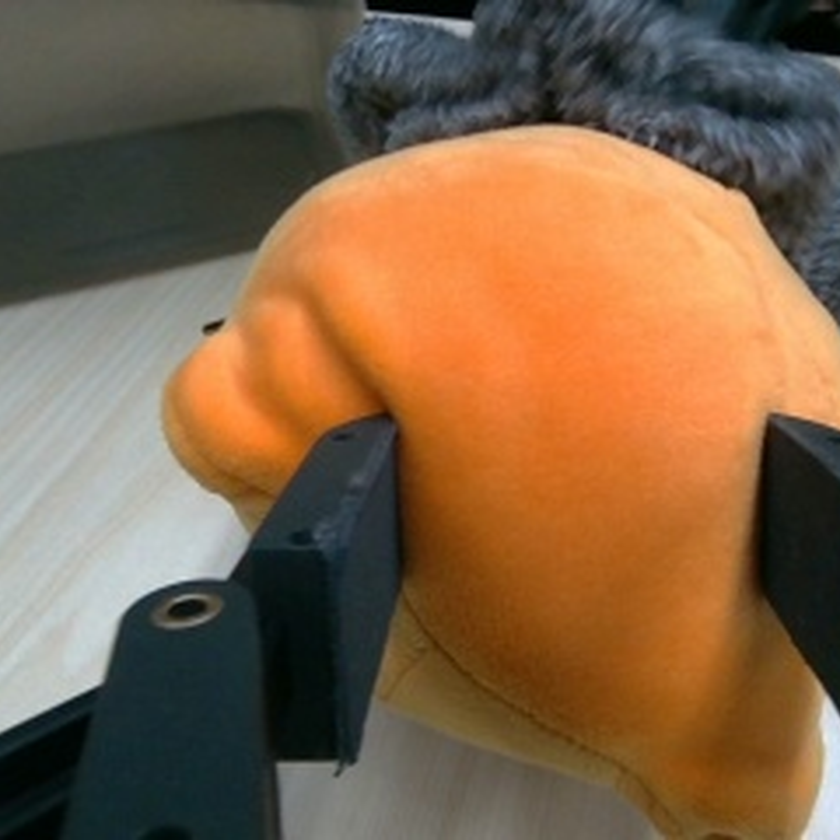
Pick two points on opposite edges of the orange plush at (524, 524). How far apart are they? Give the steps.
Actual size ≈ 9.4 cm
Edges: (432, 723), (690, 171)
Apparent size = √((690 − 432)² + (723 − 171)²) = 609 px
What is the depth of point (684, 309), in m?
0.095
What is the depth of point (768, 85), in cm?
13.0
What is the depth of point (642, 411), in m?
0.092
